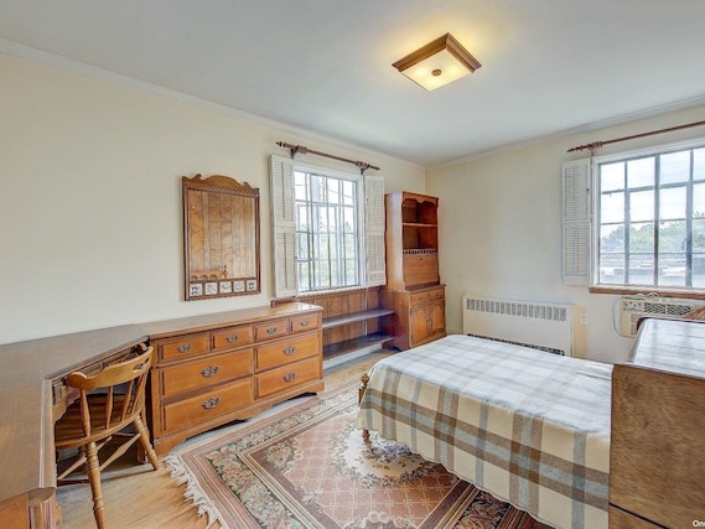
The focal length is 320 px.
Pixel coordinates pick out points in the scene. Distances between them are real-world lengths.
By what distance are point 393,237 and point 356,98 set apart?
6.32 feet

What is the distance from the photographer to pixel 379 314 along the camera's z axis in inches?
156

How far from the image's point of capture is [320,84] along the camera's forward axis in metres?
2.50

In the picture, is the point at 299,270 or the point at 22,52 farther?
the point at 299,270

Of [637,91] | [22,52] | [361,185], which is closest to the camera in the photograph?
[22,52]

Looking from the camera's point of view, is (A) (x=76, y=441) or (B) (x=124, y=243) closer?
(A) (x=76, y=441)

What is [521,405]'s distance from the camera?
1.59 m

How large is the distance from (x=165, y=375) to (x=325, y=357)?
165cm

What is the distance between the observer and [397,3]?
1.66m

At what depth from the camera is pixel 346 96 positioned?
268cm

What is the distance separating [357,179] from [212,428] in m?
3.03

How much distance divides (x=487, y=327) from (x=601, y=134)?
2537 millimetres

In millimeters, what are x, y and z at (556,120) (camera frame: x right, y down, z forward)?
(2103, -1478, 3290)

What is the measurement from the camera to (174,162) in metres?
2.59

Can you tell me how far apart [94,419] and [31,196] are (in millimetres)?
1446

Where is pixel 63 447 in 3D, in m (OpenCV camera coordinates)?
(-1.38, 0.88, 1.52)

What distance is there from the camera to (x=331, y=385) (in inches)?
126

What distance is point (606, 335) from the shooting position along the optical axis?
3426 millimetres

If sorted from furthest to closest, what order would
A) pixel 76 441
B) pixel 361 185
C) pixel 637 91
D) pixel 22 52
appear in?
pixel 361 185 > pixel 637 91 > pixel 22 52 > pixel 76 441

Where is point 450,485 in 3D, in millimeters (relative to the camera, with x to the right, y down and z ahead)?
(559, 1259, 1824)

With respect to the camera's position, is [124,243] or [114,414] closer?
[114,414]

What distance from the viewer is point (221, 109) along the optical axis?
2.83 metres

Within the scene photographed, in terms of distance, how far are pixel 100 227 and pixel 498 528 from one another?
9.84ft
